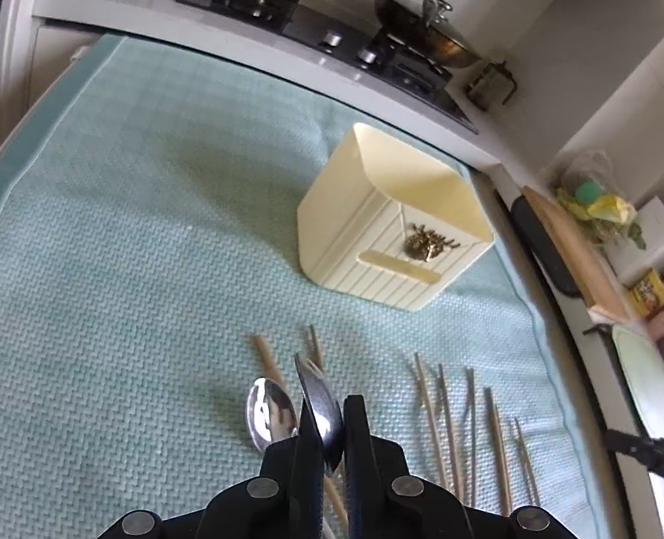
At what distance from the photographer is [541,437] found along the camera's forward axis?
436mm

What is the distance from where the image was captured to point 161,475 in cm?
22.2

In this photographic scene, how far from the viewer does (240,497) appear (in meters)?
0.067

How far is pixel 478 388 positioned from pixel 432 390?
0.080 m

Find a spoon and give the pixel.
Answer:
(318, 411)

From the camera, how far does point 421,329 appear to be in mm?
451

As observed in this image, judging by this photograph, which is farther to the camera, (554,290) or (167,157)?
(554,290)

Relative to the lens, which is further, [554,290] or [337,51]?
[337,51]

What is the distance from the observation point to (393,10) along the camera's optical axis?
81.4 centimetres

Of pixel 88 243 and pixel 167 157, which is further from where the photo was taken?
pixel 167 157

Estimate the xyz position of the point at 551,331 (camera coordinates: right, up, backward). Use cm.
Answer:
(38.3, -10.2, -62.7)

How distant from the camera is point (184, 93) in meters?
0.512

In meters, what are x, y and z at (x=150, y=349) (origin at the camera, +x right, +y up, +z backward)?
(-0.135, -0.058, -0.275)

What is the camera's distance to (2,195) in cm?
27.1

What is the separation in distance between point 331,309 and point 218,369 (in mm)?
138

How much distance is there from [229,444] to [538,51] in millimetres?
1416

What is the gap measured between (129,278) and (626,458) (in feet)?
2.336

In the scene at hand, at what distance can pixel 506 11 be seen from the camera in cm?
109.0

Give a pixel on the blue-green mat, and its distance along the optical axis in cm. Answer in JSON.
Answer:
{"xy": [85, 368], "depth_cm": 23.8}
